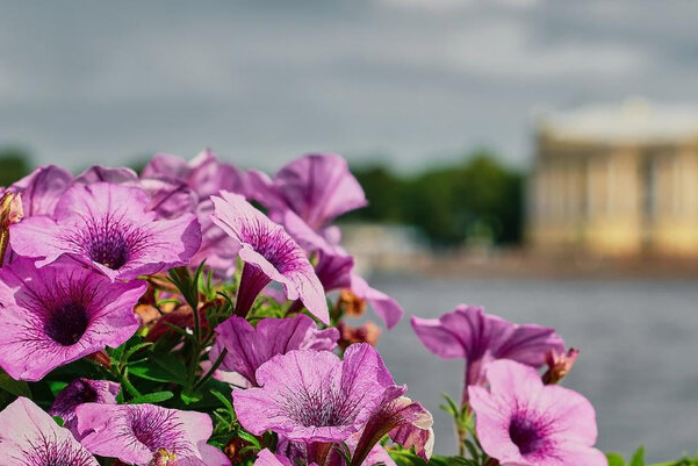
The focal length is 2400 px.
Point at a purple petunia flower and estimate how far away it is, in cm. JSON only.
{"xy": [333, 401], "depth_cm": 88.8}
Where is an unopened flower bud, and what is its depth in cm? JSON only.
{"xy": [2, 228], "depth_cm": 89.1}
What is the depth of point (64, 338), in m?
0.888
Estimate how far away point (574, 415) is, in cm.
89.6
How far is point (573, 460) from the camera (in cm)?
89.5
